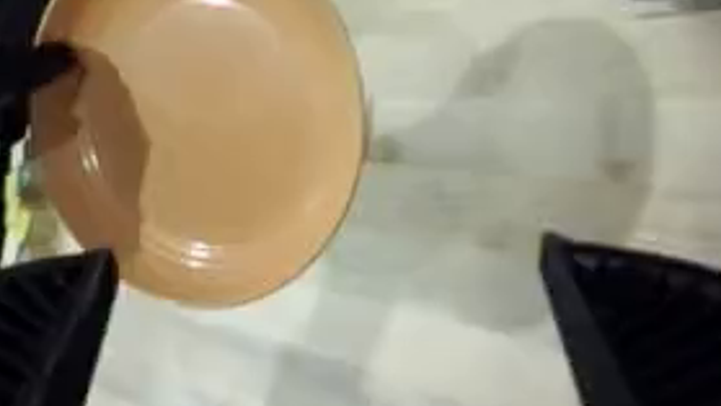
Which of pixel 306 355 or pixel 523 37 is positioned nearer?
pixel 523 37

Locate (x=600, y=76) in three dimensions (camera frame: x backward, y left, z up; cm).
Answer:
(-52.6, -13.2, 7.0)

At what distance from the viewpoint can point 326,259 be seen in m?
0.67

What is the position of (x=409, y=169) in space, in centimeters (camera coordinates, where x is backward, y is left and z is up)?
(-62.1, -3.2, 2.2)

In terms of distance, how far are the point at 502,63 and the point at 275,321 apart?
25.8 centimetres

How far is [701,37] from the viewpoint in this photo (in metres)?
0.48

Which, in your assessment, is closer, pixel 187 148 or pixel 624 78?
pixel 187 148

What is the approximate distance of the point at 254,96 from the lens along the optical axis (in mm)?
425

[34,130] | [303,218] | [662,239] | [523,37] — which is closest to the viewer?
[303,218]

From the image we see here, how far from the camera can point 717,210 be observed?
466 millimetres

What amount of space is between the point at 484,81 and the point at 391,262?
0.432ft

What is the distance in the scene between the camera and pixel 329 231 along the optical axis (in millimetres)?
398

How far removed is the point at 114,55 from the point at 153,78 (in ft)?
0.07

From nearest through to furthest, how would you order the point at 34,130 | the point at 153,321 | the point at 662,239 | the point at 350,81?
the point at 350,81 < the point at 34,130 < the point at 662,239 < the point at 153,321

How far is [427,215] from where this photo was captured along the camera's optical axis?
1.977 feet

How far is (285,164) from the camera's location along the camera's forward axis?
423 mm

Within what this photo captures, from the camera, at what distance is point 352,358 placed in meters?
0.63

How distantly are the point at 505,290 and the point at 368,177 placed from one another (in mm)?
142

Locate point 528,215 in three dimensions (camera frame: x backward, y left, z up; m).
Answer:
(-0.547, -0.095, -0.007)

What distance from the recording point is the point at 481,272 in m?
0.56

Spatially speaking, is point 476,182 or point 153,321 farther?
point 153,321

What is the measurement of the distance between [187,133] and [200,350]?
1.166 ft

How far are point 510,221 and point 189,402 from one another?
1.113 ft
